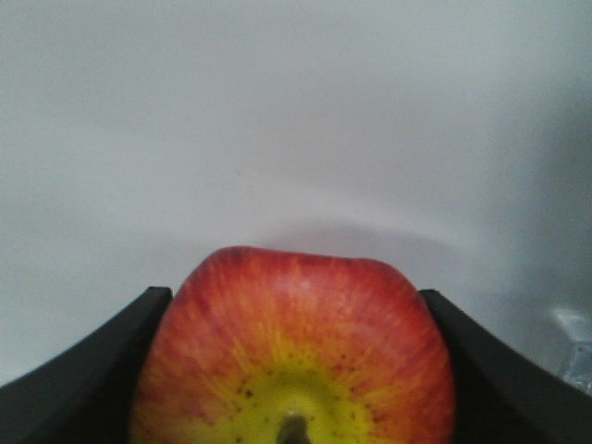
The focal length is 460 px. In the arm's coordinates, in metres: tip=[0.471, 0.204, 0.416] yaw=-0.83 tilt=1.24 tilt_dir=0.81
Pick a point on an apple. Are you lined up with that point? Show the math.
Apple: pixel (296, 370)
Going straight down, the gripper lands at: (297, 324)
Offset right in the picture ≈ 0.003 m
Offset up in the picture ≈ -0.025 m
Picture right, in the arm's axes = (cos(yaw), sin(yaw)) = (cos(-0.83), sin(-0.83)) = (0.675, -0.738)
Picture up, in the arm's axes = (-sin(yaw), cos(yaw)) = (0.738, 0.675)
Move = offset right × picture right + offset up × picture up = 0.003 × (0.675, -0.738) + (-0.025) × (0.738, 0.675) = (-0.016, -0.019) m
Goal = tip + move = (0.471, 0.204) + (-0.016, -0.019) = (0.455, 0.185) m
Distance to move = √((-0.016)² + (-0.019)²) = 0.025 m
Lined up (within 0.02 m)? 0.025 ≥ 0.02, so no
